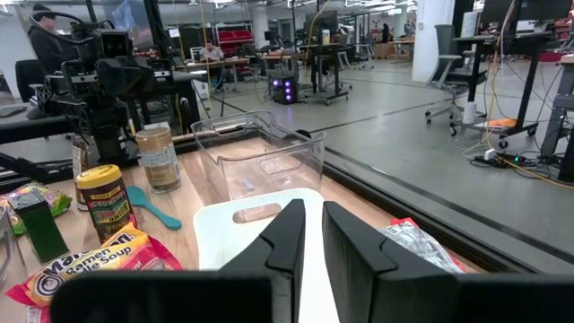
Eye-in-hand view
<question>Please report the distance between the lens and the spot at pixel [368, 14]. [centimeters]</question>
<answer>Estimated at 559.8 cm.</answer>
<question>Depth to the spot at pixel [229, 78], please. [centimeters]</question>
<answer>Roughly 579.9 cm.</answer>
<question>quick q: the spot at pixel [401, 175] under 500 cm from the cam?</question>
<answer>Yes</answer>
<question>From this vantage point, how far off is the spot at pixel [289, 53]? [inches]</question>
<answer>Somewhere near 198.8 in.</answer>
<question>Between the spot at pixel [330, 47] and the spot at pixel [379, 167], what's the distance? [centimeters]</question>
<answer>Close to 282.7 cm.</answer>
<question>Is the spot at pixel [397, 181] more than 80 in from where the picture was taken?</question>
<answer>Yes</answer>
